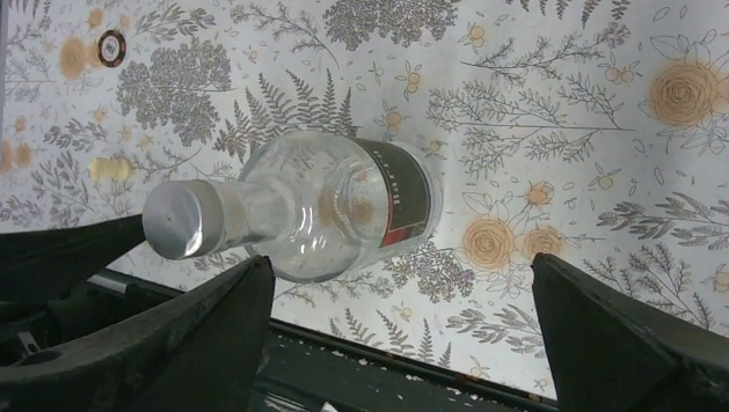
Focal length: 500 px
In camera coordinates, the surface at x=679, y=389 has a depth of 6.6 cm.
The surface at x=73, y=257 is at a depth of 24.3 cm.
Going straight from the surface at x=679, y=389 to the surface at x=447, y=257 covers 33.5 cm.
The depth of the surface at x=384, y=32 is 41.6 cm.
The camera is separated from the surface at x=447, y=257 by 40.0 cm.
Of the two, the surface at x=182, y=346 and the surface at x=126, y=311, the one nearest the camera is the surface at x=182, y=346.
